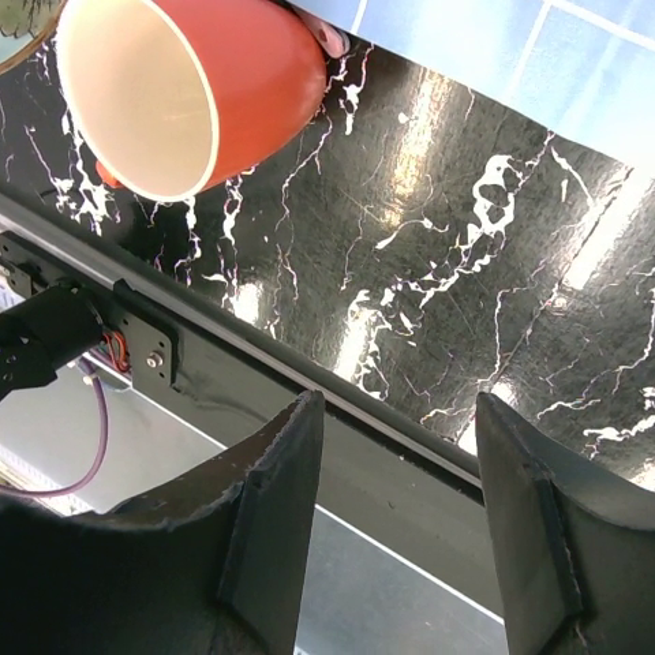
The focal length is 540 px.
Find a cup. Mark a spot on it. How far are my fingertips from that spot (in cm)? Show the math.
Where the fingertips would meet: at (397, 403), depth ≈ 14.9 cm
Cup: at (184, 89), depth ≈ 24.7 cm
Ahead = object depth − fingertip depth = 24.7 − 14.9 = 9.8 cm
Right of the fingertips ≈ -10.0 cm
Down from the fingertips ≈ -13.3 cm
Distance = √(ahead² + right² + down²) = √(9.8² + (-10.0)² + (-13.3)²) = 19.3 cm
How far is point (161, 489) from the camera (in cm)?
8.4
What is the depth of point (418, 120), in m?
0.275
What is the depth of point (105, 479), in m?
0.685
